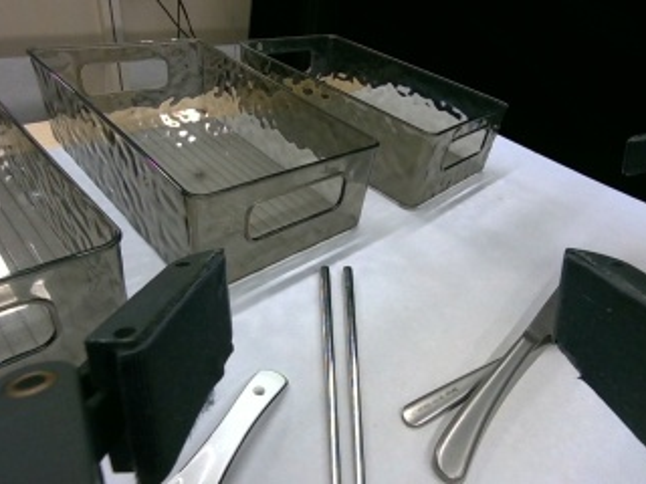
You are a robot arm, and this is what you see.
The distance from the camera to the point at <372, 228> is 369 mm.
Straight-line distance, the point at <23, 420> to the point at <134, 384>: 13 mm.
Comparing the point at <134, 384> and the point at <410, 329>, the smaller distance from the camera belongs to the point at <134, 384>.
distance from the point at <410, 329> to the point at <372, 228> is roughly 109 mm
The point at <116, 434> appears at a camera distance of 67 mm.
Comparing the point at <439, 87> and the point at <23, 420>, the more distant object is the point at <439, 87>.
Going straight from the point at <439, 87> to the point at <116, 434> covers 500 mm.
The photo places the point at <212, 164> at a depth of 415 mm.
